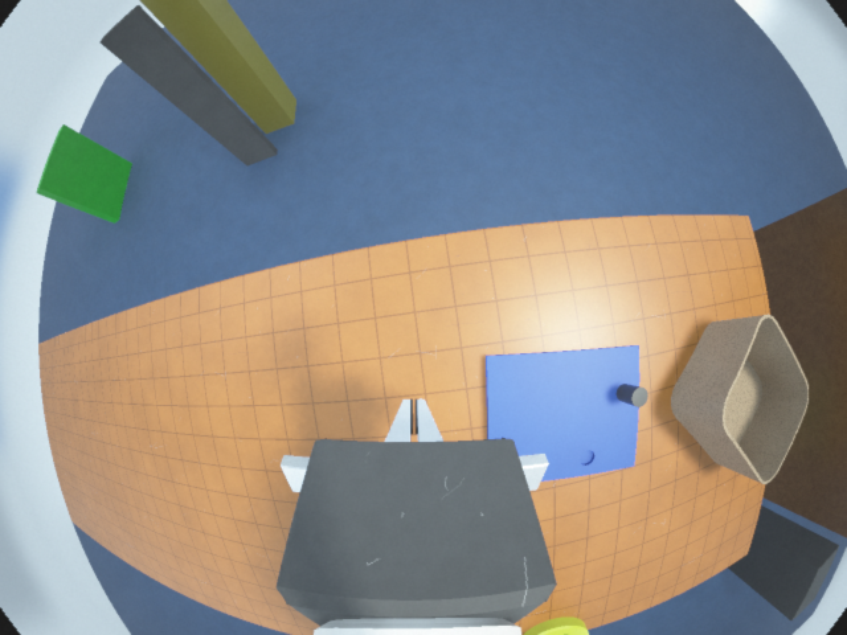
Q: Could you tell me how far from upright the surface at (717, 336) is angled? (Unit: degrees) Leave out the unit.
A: 0
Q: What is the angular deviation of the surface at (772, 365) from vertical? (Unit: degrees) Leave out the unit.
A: 0
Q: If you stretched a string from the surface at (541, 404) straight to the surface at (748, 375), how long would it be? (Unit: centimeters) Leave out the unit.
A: 29.1
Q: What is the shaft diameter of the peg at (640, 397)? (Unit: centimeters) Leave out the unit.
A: 1.8
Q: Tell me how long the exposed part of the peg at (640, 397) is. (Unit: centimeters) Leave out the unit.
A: 3.1
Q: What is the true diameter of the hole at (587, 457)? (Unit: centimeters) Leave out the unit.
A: 1.6
